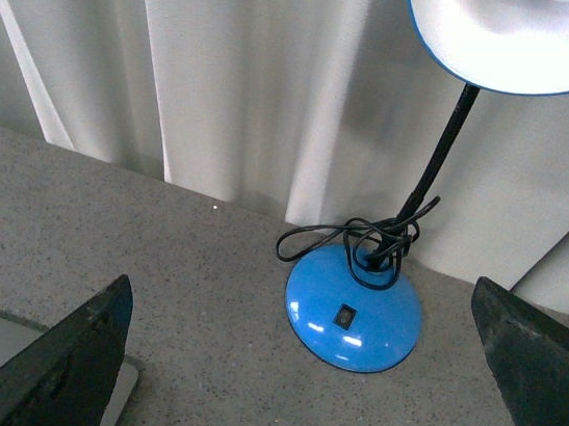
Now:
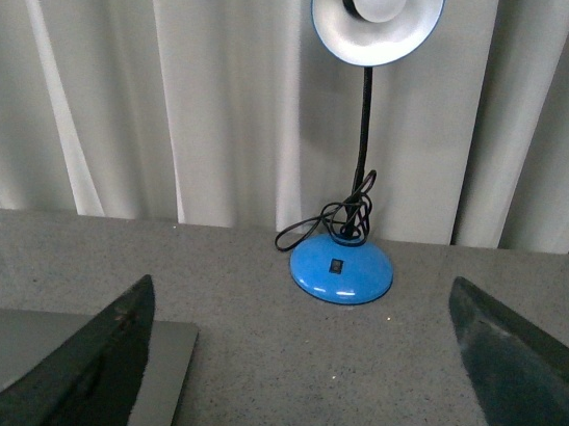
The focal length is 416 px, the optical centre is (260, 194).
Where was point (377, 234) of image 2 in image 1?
[414, 256]
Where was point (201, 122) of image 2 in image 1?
[198, 68]
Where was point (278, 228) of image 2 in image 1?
[287, 219]
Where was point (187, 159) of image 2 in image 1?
[177, 112]
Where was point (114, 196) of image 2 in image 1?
[86, 132]
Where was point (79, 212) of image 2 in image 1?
[46, 139]
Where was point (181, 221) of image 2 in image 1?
[167, 180]
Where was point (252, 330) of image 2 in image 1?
[210, 386]
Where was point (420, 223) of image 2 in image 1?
[478, 262]
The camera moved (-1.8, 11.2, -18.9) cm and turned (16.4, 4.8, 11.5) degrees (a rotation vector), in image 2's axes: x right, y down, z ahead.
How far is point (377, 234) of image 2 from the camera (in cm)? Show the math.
In image 1: (414, 256)
Lens distortion: small
Without the rotation = (414, 256) rotated by (-16.4, -4.8, -11.5) degrees = (407, 351)
Shift in y = 351 − 234 = 117 px
Pixels from centre = 351 − 194 = 157 px
Depth = (focal length × move down − pixels from centre × move ahead) / shift = (416 × 11.2 − 157 × (-18.9)) / 117 = (4659.2 − (-2967.3)) / 117 = 7626.5 / 117 = 65.2 cm
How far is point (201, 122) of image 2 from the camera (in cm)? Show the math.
In image 1: (198, 68)
Lens distortion: small
Without the rotation = (198, 68) rotated by (-16.4, -4.8, -11.5) degrees = (153, 207)
Shift in y = 207 − 122 = 85 px
Pixels from centre = 207 − 194 = 13 px
Depth = (focal length × move down − pixels from centre × move ahead) / shift = (416 × 11.2 − 13 × (-18.9)) / 85 = (4659.2 − (-245.7)) / 85 = 4904.9 / 85 = 57.7 cm
